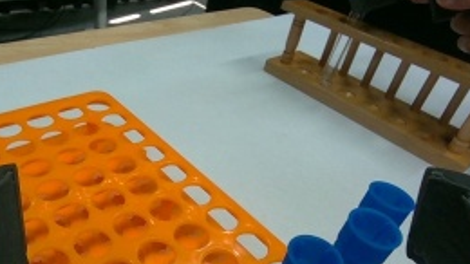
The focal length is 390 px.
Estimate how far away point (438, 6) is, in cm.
34.1
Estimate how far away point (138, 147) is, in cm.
25.9
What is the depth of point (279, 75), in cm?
47.4
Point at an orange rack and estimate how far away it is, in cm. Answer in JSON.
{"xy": [149, 248], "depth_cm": 19.8}
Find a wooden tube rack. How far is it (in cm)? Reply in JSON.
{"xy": [449, 145], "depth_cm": 36.9}
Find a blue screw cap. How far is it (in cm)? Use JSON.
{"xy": [369, 239], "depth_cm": 11.8}
